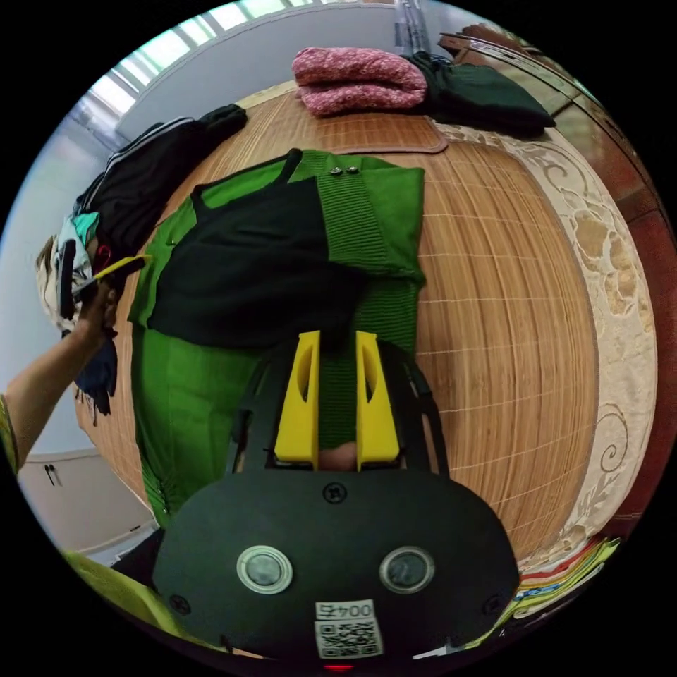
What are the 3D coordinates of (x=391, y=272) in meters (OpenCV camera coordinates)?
(0.050, -0.067, 0.176)

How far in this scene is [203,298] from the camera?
214mm

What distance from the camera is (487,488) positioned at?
141mm

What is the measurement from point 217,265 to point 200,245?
61 mm

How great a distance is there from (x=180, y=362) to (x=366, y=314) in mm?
261

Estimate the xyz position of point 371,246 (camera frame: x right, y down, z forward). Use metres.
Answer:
(0.032, -0.096, 0.179)

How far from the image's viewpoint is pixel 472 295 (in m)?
0.173

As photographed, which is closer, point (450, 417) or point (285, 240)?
point (450, 417)

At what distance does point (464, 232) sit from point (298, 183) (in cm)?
21.9

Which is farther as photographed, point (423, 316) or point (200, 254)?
point (200, 254)

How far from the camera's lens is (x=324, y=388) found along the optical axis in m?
0.185

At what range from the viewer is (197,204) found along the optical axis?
0.254 meters

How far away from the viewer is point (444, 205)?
18.7cm

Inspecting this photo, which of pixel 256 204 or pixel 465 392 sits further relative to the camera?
pixel 256 204

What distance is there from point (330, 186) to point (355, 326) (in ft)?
0.573

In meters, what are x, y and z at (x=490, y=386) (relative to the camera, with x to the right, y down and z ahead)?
(0.152, 0.043, 0.159)

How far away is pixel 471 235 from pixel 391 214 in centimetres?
10.0

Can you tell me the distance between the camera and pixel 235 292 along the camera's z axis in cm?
20.3

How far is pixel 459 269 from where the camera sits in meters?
0.178

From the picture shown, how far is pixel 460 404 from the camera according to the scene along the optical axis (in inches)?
6.44

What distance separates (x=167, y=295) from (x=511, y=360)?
46.5cm
